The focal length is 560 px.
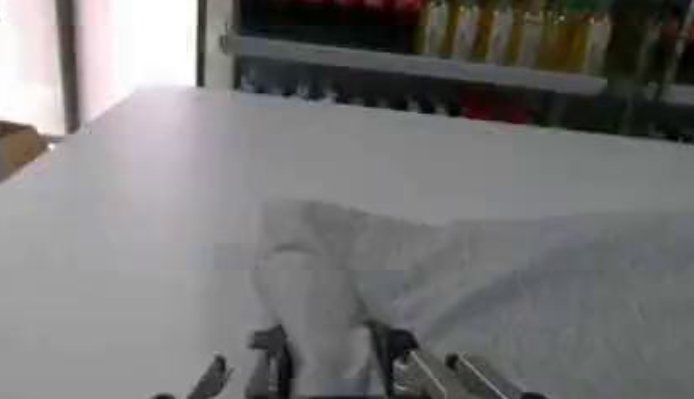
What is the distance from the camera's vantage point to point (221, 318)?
24.0cm

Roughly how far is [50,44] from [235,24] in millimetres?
1037

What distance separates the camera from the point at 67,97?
1.987 m

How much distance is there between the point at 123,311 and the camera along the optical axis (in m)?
0.234

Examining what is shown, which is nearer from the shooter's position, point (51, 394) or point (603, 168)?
point (51, 394)

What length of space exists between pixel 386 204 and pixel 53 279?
205 millimetres

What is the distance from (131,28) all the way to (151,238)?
185.6cm

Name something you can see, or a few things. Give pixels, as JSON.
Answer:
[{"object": "shirt", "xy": [567, 297]}]

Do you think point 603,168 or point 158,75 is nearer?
point 603,168

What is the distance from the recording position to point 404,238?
30.7 cm

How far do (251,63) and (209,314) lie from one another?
1425mm

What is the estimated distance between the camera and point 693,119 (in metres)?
1.550

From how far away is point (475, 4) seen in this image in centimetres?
129.4

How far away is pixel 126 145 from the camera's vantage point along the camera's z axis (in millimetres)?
408

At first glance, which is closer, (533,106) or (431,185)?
(431,185)

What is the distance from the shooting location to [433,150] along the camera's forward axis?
0.483 meters

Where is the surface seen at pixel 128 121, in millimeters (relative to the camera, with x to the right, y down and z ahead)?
(-183, -65, 455)

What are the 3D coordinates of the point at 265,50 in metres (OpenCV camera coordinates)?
(-0.190, -0.343, 1.284)
